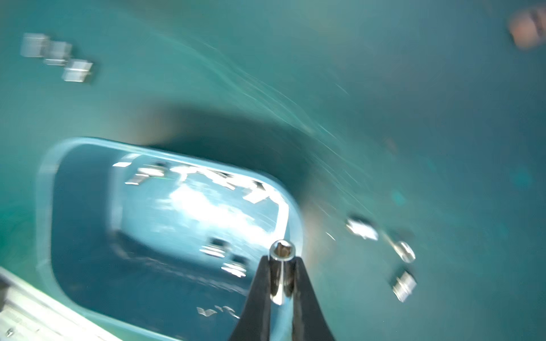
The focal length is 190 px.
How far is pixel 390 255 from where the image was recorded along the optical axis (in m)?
0.213

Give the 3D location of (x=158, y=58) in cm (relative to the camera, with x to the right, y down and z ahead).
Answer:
(-12.8, -11.3, 21.7)

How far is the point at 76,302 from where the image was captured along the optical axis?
18.9 cm

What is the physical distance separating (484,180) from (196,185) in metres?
0.309

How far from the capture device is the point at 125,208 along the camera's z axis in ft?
0.779

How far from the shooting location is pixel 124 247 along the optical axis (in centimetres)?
23.8

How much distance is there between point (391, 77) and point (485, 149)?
116 mm

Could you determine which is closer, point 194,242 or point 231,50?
point 231,50

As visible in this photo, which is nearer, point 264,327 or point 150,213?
point 264,327

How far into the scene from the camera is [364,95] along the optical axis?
0.654ft

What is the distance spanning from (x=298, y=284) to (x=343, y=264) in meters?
0.172

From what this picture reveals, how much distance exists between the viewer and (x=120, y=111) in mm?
228

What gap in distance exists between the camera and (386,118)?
0.654 ft

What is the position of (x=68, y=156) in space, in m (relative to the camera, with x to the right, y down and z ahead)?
(-0.204, -0.008, 0.191)

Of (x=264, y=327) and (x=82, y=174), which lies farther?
(x=82, y=174)

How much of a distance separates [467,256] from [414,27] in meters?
0.230

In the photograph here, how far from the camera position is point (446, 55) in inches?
7.39

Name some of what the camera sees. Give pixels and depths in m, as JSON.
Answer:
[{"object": "socket", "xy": [282, 251], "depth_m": 0.092}]
